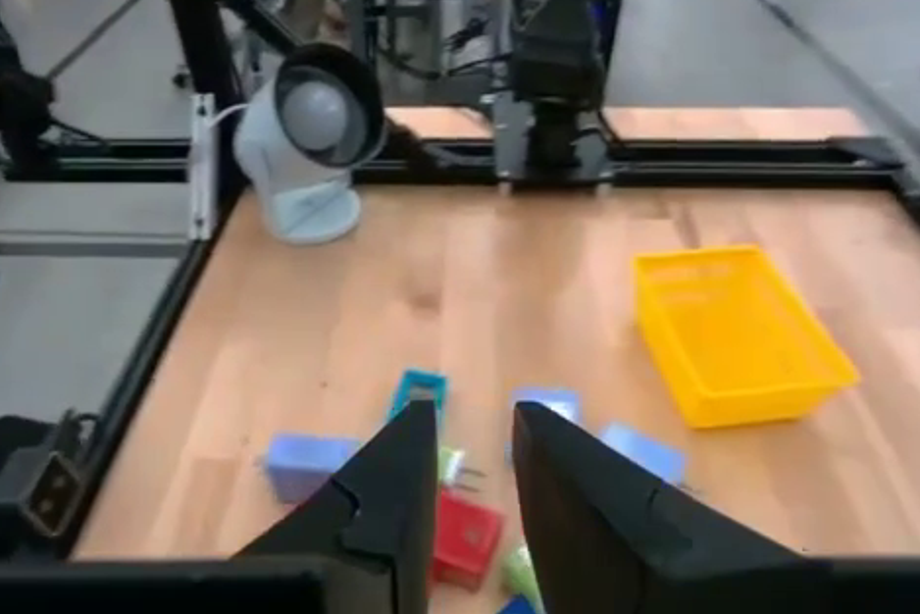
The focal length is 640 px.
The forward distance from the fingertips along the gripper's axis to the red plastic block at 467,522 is 22.7 cm.
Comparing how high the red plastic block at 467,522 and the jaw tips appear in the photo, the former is lower.
